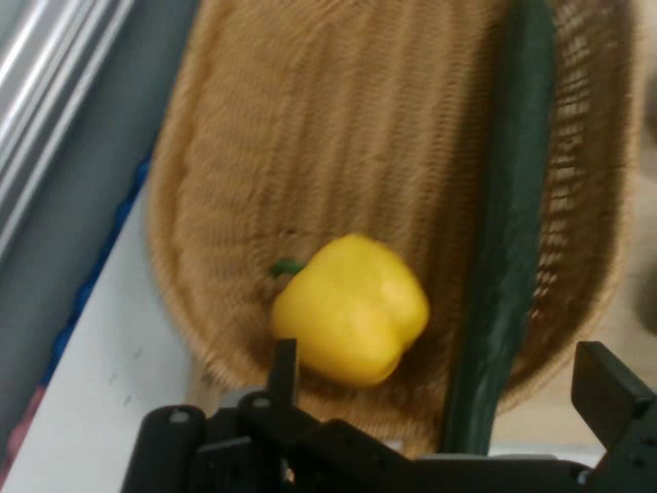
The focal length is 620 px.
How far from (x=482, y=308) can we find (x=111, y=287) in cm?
24.1

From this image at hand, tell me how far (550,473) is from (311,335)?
0.731ft

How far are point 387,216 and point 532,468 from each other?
0.31m

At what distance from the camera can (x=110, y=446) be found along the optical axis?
381mm

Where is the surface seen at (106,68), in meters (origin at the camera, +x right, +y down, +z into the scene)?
(-0.159, -0.127, 0.448)

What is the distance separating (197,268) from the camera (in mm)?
366

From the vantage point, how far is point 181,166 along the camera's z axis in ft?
1.24

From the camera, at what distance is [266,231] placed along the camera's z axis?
0.41 m

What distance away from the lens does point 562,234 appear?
0.36m

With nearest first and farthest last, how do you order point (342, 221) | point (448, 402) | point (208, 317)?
point (448, 402), point (208, 317), point (342, 221)

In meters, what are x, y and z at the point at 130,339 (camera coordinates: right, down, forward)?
(-0.127, 0.060, 0.400)

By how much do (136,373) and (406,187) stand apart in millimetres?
211

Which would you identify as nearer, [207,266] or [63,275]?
[207,266]

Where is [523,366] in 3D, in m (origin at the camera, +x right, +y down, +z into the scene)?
(0.099, 0.062, 0.320)

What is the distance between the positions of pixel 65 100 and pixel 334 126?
0.18m

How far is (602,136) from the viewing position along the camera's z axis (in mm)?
359

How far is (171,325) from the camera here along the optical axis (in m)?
0.40

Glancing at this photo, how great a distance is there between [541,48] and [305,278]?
0.719ft

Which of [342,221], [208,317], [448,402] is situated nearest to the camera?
[448,402]

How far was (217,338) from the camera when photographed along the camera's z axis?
1.119ft

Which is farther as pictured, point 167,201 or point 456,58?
point 456,58

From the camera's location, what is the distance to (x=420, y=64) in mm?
440
